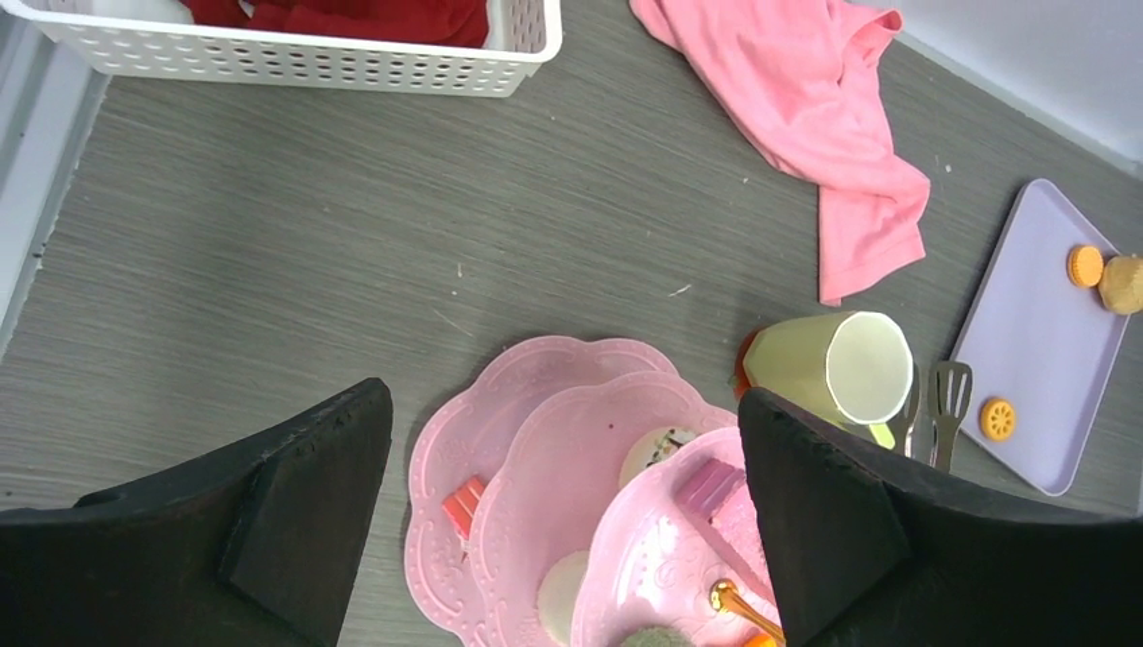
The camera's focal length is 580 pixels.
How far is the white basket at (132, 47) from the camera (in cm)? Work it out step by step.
Real size ~ 28.0 cm
Opposite edges: (74, 49), (558, 49)
Size in the image = 558 - 74 = 484 px
Distance = focal length * real size / size in the image = 580 * 28.0 / 484 = 33.6 cm
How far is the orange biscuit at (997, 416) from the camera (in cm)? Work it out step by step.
Real size ~ 4.6 cm
Opposite edges: (997, 398), (997, 441)
Size in the image = 441 - 398 = 43 px
Distance = focal length * real size / size in the image = 580 * 4.6 / 43 = 62.0 cm
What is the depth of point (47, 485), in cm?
34.7
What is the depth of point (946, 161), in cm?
61.4
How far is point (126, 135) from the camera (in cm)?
36.8
